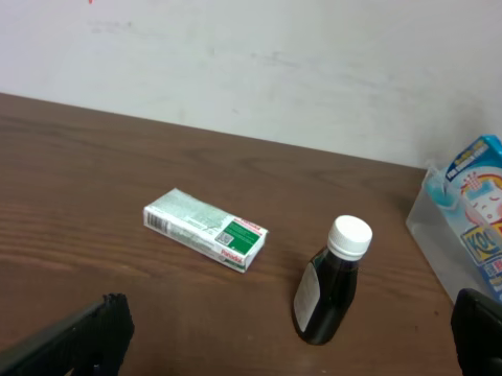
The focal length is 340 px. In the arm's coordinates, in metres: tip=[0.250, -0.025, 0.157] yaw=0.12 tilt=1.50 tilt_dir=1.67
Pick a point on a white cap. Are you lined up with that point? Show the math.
White cap: pixel (349, 236)
Going straight down, the gripper lands: below the picture
Gap right in the picture ≈ 0.067 m
Gap up in the picture ≈ 0.127 m
Picture right, in the arm's axes = (cos(yaw), sin(yaw)) = (cos(0.12), sin(0.12)) = (0.993, 0.120)
Picture up, in the arm's axes = (-sin(yaw), cos(yaw)) = (-0.120, 0.993)
Move = gap right × picture right + gap up × picture up = 0.067 × (0.993, 0.120) + 0.127 × (-0.120, 0.993) = (0.051, 0.134) m
New position = tip + move = (0.250, -0.025) + (0.051, 0.134) = (0.301, 0.109) m
Length of the move = √(0.051² + 0.134²) = 0.143 m
Lined up (within 0.02 m)? 0.143 ≥ 0.02, so no
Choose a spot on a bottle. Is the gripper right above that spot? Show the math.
Bottle: pixel (326, 288)
Going straight down, the gripper lands: below the picture
Gap right in the picture ≈ 0.065 m
Gap up in the picture ≈ 0.121 m
Picture right, in the arm's axes = (cos(yaw), sin(yaw)) = (cos(0.12), sin(0.12)) = (0.993, 0.120)
Picture up, in the arm's axes = (-sin(yaw), cos(yaw)) = (-0.120, 0.993)
Move = gap right × picture right + gap up × picture up = 0.065 × (0.993, 0.120) + 0.121 × (-0.120, 0.993) = (0.050, 0.128) m
New position = tip + move = (0.250, -0.025) + (0.050, 0.128) = (0.300, 0.103) m
Length of the move = √(0.050² + 0.128²) = 0.137 m
Lined up (within 0.02 m)? 0.137 ≥ 0.02, so no
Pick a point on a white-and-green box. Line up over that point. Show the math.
White-and-green box: pixel (224, 236)
Going straight down, the gripper lands: below the picture
Gap right in the picture ≈ -0.020 m
Gap up in the picture ≈ 0.200 m
Picture right, in the arm's axes = (cos(yaw), sin(yaw)) = (cos(0.12), sin(0.12)) = (0.993, 0.120)
Picture up, in the arm's axes = (-sin(yaw), cos(yaw)) = (-0.120, 0.993)
Move = gap right × picture right + gap up × picture up = -0.020 × (0.993, 0.120) + 0.200 × (-0.120, 0.993) = (-0.044, 0.196) m
New position = tip + move = (0.250, -0.025) + (-0.044, 0.196) = (0.206, 0.171) m
Length of the move = √((-0.044)² + 0.196²) = 0.201 m
Lined up to begin with (within 0.02 m)? 0.201 ≥ 0.02, so no
